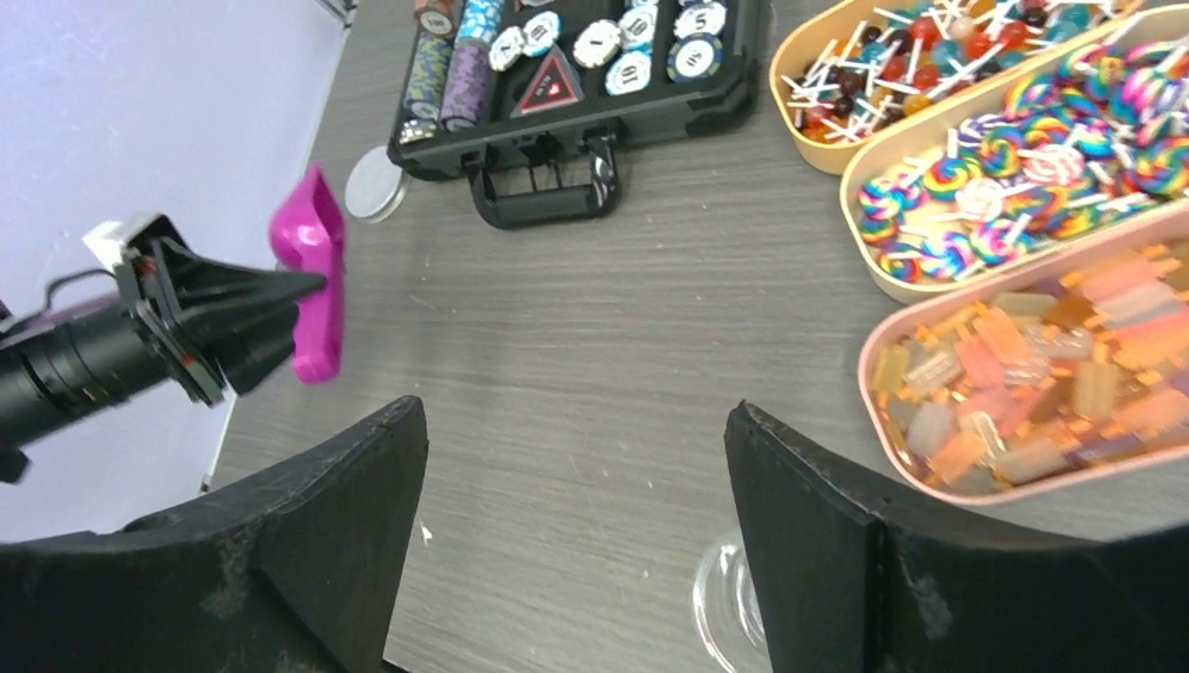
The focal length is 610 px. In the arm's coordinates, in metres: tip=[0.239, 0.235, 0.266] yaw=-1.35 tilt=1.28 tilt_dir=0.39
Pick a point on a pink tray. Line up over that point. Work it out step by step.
Pink tray: pixel (1161, 225)
Going straight down, the gripper lands at: (796, 505)
Offset right in the picture ≈ 0.187 m
Offset up in the picture ≈ 0.114 m
Picture right, in the arm's axes = (cos(yaw), sin(yaw)) = (cos(-1.35), sin(-1.35)) = (0.219, -0.976)
Picture up, in the arm's axes = (-sin(yaw), cos(yaw)) = (0.976, 0.219)
Move = offset right * picture right + offset up * picture up = 0.187 * (0.219, -0.976) + 0.114 * (0.976, 0.219) = (0.152, -0.158) m
Target = tip + move = (0.239, 0.235) + (0.152, -0.158) = (0.391, 0.077) m
Distance to move = sqrt(0.152^2 + (-0.158)^2) = 0.219 m
Already lined up (within 0.02 m)? 0.219 >= 0.02, so no
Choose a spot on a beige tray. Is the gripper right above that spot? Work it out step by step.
Beige tray: pixel (815, 38)
Going straight down, the gripper lands at: (796, 505)
Offset right in the picture ≈ 0.058 m
Offset up in the picture ≈ 0.289 m
Picture right, in the arm's axes = (cos(yaw), sin(yaw)) = (cos(-1.35), sin(-1.35)) = (0.219, -0.976)
Picture up, in the arm's axes = (-sin(yaw), cos(yaw)) = (0.976, 0.219)
Move = offset right * picture right + offset up * picture up = 0.058 * (0.219, -0.976) + 0.289 * (0.976, 0.219) = (0.295, 0.007) m
Target = tip + move = (0.239, 0.235) + (0.295, 0.007) = (0.534, 0.242) m
Distance to move = sqrt(0.295^2 + 0.007^2) = 0.295 m
Lined up (within 0.02 m)? 0.295 >= 0.02, so no
